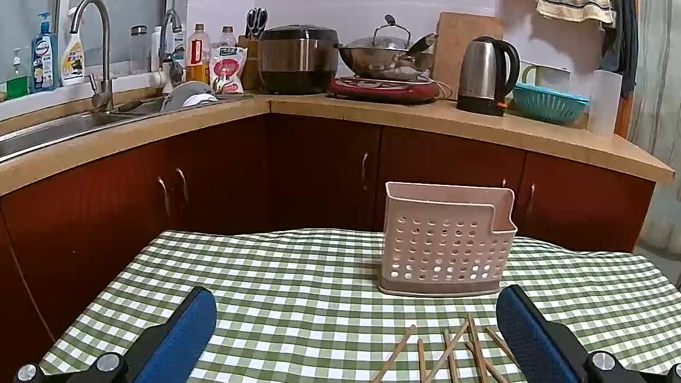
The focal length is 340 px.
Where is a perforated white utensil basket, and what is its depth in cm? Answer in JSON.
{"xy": [447, 235], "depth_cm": 42.0}
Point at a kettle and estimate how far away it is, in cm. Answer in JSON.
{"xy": [487, 79], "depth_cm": 88.4}
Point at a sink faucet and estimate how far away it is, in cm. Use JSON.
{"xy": [102, 99], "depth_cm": 78.6}
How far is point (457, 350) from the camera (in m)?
0.36
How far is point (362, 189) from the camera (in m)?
0.93
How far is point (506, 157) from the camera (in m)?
0.74
